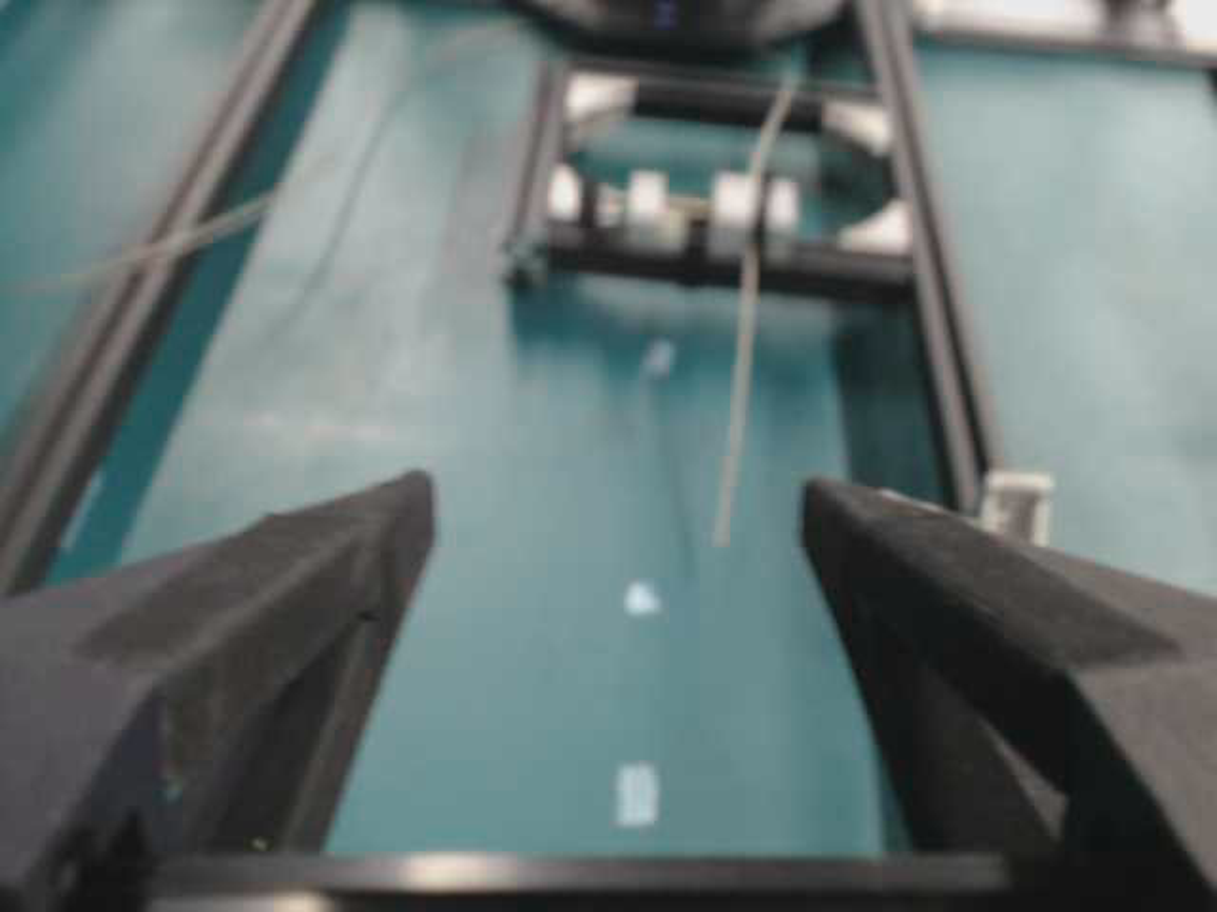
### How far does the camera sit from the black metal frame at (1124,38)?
71.9 centimetres

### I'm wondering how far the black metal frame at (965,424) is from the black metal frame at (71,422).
30.5 centimetres

